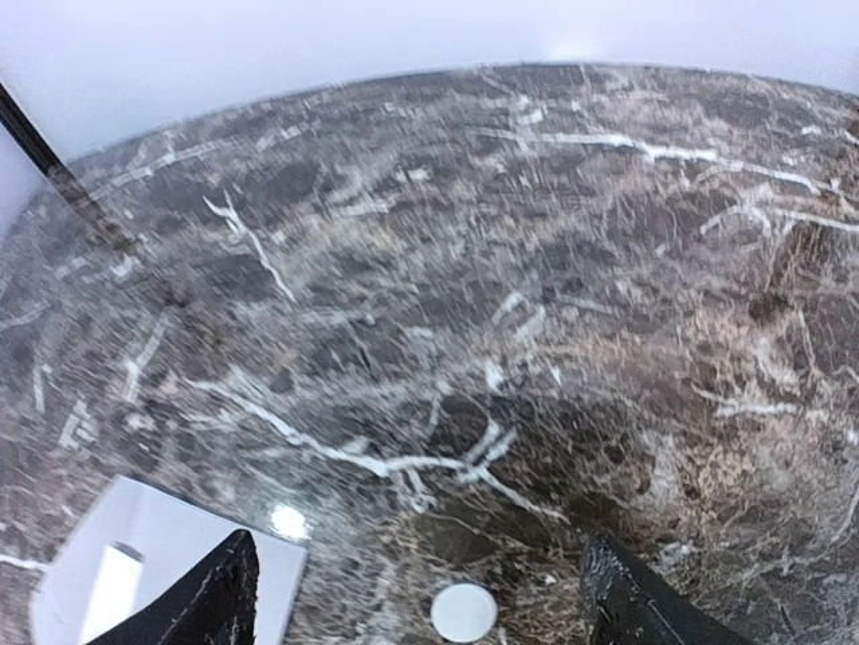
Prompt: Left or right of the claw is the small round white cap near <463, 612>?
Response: Right.

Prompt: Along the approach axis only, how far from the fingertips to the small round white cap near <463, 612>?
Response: 3.4 centimeters.

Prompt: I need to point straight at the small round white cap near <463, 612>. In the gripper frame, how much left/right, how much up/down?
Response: Right by 1.9 centimeters, down by 9.0 centimeters.

